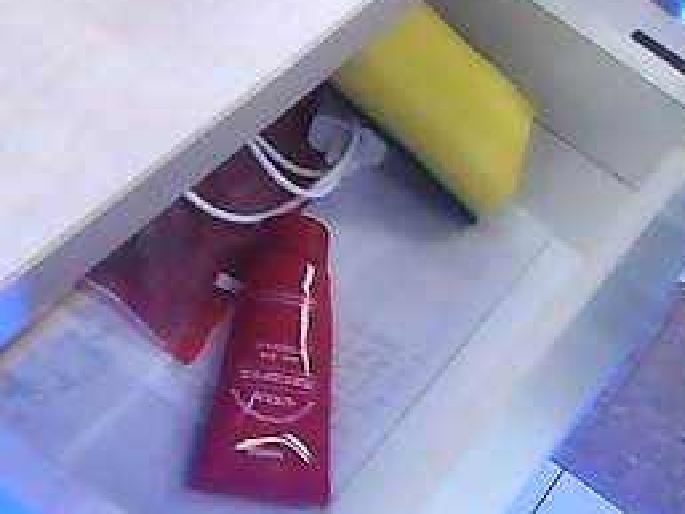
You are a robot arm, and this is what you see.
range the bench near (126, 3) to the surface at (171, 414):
17.3 cm
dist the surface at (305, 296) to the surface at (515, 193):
13.8 cm
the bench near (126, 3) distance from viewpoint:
39.1 cm
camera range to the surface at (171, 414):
49.2 cm
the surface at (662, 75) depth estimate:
57.8 cm
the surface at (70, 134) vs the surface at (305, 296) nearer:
the surface at (70, 134)
